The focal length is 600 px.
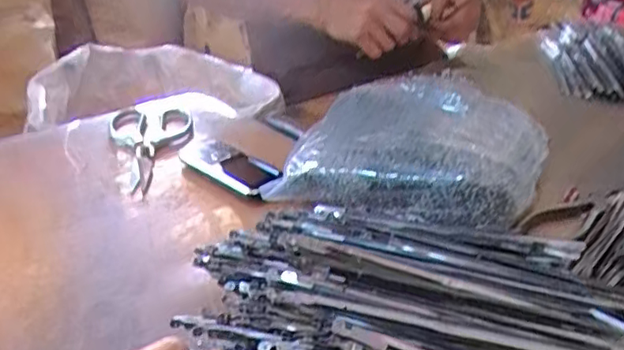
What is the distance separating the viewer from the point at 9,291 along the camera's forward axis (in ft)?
1.511

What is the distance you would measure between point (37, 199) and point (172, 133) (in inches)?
7.09

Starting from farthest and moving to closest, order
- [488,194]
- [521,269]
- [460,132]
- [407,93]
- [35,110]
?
1. [35,110]
2. [407,93]
3. [460,132]
4. [488,194]
5. [521,269]

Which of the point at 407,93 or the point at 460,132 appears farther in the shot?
the point at 407,93

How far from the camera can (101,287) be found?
0.464 meters

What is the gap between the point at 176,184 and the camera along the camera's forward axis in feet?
1.953

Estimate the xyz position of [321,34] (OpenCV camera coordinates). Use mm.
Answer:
(15, -229, 965)

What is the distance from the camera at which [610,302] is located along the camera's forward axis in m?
0.331

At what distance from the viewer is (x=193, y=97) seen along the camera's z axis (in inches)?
32.95

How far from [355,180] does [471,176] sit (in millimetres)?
100

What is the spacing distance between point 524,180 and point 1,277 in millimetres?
453

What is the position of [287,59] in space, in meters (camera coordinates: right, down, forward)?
(-0.042, -0.197, 1.014)

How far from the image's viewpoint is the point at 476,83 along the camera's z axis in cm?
68.3

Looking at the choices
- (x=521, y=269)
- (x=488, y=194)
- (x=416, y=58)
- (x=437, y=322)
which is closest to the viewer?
(x=437, y=322)

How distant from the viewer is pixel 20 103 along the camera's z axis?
0.987 m

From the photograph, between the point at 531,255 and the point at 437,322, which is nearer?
the point at 437,322

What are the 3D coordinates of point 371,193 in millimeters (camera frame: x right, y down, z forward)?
(54, 17, 541)

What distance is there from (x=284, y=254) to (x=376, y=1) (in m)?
0.577

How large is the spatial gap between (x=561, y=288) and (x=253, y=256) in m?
0.184

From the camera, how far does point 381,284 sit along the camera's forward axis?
0.340 meters

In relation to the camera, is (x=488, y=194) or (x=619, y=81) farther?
(x=619, y=81)

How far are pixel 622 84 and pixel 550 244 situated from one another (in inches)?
25.05

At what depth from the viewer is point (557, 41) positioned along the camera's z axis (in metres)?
1.078
